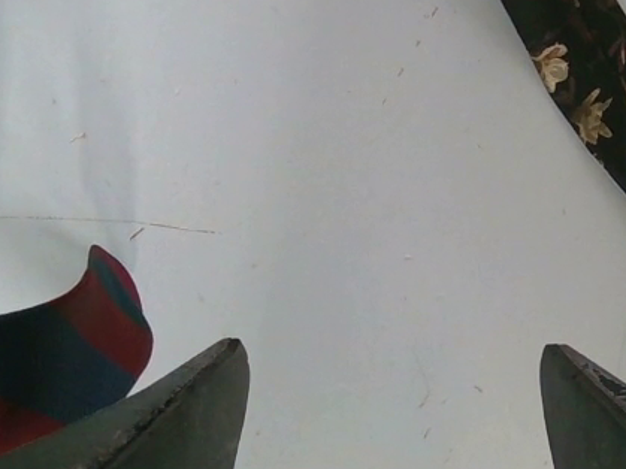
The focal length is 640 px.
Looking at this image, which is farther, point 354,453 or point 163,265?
point 354,453

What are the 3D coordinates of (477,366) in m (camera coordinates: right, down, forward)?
(0.088, 0.071, 0.331)

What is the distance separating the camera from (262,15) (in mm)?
253

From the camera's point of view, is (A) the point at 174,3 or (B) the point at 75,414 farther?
(A) the point at 174,3

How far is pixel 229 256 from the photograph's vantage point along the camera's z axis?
0.261 metres

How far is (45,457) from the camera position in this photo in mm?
85

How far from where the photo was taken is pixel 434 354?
316 millimetres

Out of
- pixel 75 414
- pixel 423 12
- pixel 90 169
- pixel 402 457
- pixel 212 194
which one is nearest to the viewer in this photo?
pixel 75 414

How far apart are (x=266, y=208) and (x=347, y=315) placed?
0.063 meters

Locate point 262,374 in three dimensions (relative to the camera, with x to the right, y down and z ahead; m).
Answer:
(-0.021, 0.060, 0.275)

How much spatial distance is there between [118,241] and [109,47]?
0.066 m

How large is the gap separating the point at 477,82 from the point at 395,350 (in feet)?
0.438

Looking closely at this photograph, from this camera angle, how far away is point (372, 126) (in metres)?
0.281

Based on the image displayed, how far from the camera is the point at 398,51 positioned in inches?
11.06

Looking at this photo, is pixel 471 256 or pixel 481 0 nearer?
pixel 481 0

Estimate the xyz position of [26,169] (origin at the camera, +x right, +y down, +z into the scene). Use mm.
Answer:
(-93, -21, 226)

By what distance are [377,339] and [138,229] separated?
0.120m

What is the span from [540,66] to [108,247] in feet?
0.702

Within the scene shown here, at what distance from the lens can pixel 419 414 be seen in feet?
1.042

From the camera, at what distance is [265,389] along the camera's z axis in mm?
277

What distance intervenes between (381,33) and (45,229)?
152mm

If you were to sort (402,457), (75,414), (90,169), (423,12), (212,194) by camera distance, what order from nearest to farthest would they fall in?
(75,414) → (90,169) → (212,194) → (423,12) → (402,457)

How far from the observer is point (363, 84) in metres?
0.276
